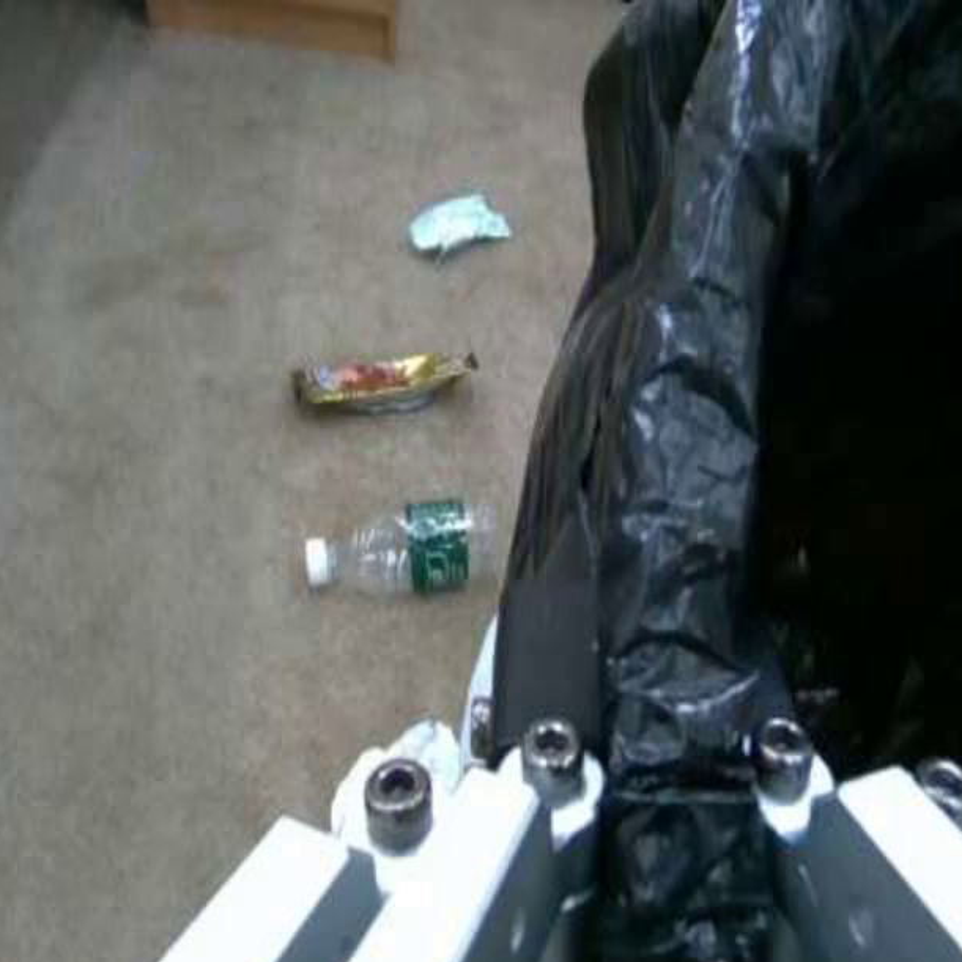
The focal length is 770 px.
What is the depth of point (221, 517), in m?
0.727
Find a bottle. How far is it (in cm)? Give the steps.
Pixel: (429, 548)
Opposite edges: (306, 562), (494, 539)
Span in the image = sqrt((494 - 306)^2 + (562 - 539)^2) = 189 px
Physical span ≈ 17.0 cm
Distance from the camera = focal length * physical span / span in the image = 770 * 17.0 / 189 = 69.3 cm
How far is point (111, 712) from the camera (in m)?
0.607
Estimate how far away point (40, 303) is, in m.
0.828
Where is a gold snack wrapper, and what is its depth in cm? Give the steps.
Pixel: (402, 383)
Opposite edges: (294, 395), (462, 376)
Span in the image = sqrt((462 - 294)^2 + (395 - 376)^2) = 169 px
Physical span ≈ 18.0 cm
Distance from the camera = focal length * physical span / span in the image = 770 * 18.0 / 169 = 82.0 cm
